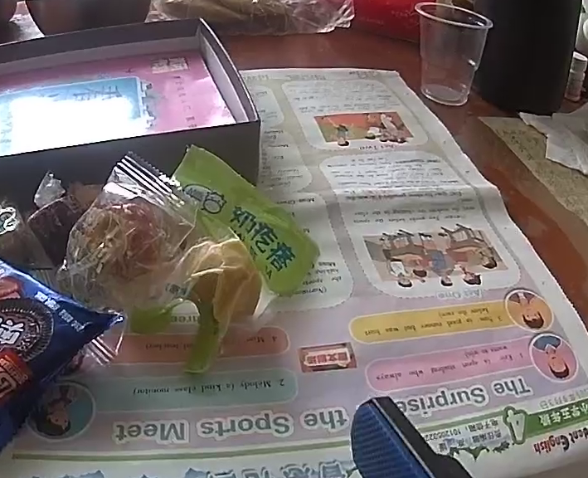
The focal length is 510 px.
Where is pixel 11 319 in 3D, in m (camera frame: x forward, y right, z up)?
(0.167, -0.105, -0.030)

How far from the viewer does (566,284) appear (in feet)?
0.827

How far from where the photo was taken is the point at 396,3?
51.4 cm

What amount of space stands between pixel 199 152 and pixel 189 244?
0.051 meters

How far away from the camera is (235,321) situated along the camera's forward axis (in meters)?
0.207

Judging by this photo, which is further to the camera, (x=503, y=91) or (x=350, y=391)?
(x=503, y=91)

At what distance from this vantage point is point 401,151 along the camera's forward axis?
335 millimetres

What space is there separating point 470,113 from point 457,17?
8.4 centimetres

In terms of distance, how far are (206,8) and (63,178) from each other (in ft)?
1.097

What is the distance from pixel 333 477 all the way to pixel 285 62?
38.1cm

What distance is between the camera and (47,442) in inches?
6.15

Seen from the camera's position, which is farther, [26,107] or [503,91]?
[503,91]

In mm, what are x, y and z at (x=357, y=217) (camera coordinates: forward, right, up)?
(275, 35, 12)

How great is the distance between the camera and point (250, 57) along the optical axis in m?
0.460

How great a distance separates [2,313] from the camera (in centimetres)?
16.9

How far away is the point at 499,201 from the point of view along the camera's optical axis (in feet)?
0.976

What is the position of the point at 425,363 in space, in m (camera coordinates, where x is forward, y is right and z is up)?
(0.204, 0.057, -0.050)

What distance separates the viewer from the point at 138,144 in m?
0.250

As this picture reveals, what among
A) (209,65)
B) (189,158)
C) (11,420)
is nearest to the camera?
(11,420)

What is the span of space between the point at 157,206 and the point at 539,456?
0.617 ft

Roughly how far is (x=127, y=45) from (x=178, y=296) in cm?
32.1

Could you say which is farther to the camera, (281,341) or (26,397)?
(281,341)

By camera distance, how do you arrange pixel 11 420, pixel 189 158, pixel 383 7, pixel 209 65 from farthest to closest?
pixel 383 7 → pixel 209 65 → pixel 189 158 → pixel 11 420
